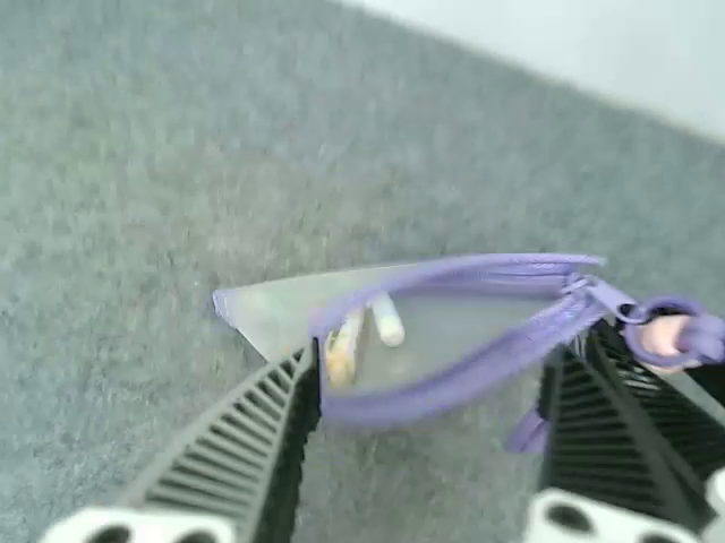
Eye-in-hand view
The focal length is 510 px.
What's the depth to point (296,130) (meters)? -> About 0.402m.
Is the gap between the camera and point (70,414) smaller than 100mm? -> No.
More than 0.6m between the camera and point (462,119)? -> No.
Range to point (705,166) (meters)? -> About 0.518m.
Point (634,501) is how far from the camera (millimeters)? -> About 79mm.
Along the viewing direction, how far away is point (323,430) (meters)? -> About 0.332m.
